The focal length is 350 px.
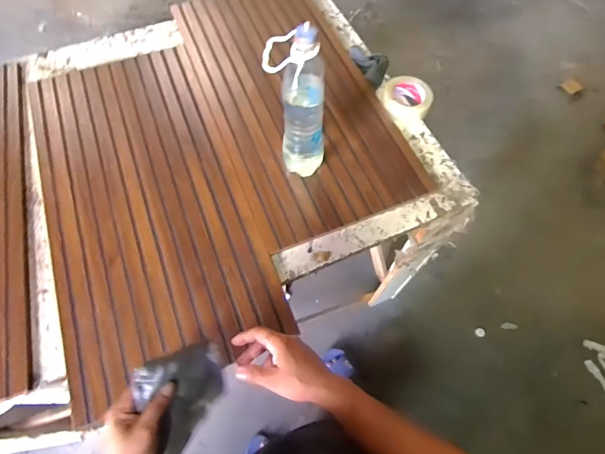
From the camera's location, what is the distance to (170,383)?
419mm

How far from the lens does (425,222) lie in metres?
0.715

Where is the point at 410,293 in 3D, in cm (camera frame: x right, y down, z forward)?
(43.3, 26.7, 141.5)

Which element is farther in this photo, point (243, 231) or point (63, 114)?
point (63, 114)

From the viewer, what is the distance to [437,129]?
2063 mm

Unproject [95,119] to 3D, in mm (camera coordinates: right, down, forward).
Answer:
(-460, -238, 783)

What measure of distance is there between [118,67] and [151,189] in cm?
36.6

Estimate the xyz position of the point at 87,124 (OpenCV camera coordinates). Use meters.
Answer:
(-0.471, -0.224, 0.774)

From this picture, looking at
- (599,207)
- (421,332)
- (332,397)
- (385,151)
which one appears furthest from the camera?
(599,207)

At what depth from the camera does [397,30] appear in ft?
6.717

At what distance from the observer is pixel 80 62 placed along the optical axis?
33.14 inches

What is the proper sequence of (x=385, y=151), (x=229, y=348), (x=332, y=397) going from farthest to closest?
1. (x=385, y=151)
2. (x=229, y=348)
3. (x=332, y=397)

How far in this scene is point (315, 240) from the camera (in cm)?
68.3

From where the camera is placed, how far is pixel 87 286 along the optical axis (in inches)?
24.87

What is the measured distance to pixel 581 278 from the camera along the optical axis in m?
1.668

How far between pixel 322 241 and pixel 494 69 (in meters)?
1.811

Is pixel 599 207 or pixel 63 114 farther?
pixel 599 207

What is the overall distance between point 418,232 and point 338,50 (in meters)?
0.488

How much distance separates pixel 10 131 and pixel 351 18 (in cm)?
220.6

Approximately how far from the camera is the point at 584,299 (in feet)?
5.346

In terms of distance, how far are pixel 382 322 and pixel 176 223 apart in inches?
39.81

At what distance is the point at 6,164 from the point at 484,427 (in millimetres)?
1496

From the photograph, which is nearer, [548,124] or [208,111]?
[208,111]
